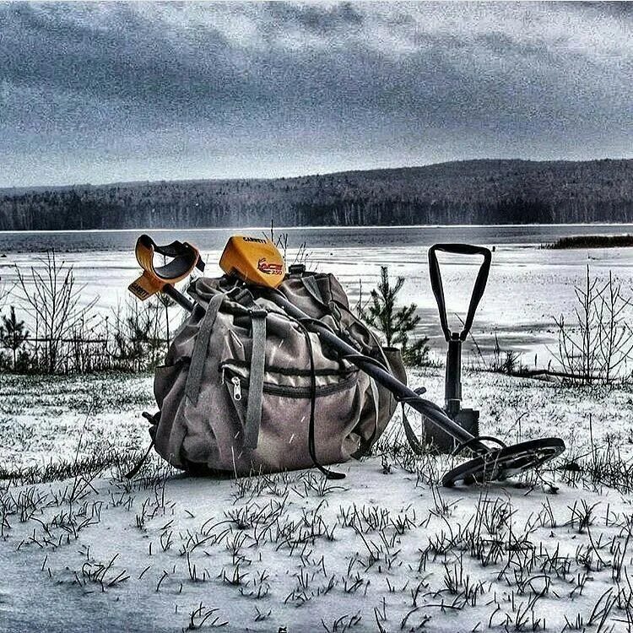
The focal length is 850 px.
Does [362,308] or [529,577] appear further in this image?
[362,308]

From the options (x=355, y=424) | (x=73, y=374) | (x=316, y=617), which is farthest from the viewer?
(x=73, y=374)

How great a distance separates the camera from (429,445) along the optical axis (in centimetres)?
396

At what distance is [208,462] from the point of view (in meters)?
3.33

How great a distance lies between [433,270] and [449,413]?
66 centimetres

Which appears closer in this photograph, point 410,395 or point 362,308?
point 410,395

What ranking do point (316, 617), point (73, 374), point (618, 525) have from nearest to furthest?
point (316, 617)
point (618, 525)
point (73, 374)

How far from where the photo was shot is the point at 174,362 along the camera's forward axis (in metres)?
3.42

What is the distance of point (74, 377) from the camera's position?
27.1ft

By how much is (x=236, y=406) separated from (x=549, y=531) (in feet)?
3.98

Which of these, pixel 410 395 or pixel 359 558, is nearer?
pixel 359 558

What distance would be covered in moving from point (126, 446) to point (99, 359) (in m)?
4.52

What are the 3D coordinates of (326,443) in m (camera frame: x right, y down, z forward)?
(0.04, 0.52, 3.50)

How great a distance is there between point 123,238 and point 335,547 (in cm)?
6391

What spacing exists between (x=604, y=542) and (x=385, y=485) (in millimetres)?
878

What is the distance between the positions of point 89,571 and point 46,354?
7508 millimetres

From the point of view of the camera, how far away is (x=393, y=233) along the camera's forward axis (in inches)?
2785

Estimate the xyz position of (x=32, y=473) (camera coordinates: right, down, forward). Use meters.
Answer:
(-1.36, 0.75, 4.07)

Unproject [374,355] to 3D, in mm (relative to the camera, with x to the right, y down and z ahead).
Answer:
(263, 178, 3861)

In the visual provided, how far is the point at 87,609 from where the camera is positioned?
2332mm

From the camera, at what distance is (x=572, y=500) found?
10.7ft

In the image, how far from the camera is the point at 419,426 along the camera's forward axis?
553 cm

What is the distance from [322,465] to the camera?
11.7 feet
